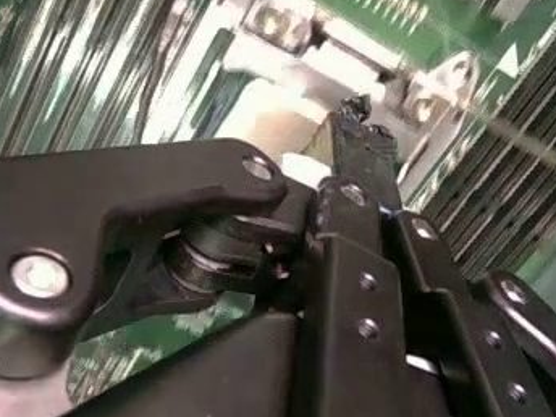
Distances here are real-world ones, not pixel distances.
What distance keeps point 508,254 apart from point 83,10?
0.140m

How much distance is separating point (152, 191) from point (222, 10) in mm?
80

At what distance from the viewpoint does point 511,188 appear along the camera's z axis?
0.603ft

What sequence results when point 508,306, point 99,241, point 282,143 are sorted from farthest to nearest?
point 282,143
point 508,306
point 99,241

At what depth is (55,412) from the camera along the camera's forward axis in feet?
0.224

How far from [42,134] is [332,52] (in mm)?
80

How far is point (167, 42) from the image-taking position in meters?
0.162

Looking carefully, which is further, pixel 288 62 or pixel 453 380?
pixel 288 62

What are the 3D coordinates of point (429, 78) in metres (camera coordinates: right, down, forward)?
(0.040, -0.034, 0.167)

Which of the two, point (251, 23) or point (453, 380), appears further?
point (251, 23)

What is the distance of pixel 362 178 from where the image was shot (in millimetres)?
143

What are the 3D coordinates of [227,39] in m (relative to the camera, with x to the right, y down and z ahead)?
(-0.013, -0.043, 0.161)

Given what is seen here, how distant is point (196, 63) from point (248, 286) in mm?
73

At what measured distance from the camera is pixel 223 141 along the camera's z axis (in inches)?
4.59

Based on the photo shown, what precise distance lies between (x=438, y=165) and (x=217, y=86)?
6.7 centimetres

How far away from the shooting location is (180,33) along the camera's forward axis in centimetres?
16.1

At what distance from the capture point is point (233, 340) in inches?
3.19

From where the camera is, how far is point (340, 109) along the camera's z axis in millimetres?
156

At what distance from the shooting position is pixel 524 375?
9.0 cm

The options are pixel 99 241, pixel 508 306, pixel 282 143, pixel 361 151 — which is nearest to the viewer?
pixel 99 241

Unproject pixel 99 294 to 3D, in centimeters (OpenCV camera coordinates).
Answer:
(-2.0, 1.0, 7.5)

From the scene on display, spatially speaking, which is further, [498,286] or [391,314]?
[498,286]

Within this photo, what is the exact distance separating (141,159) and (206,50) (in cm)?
7.1
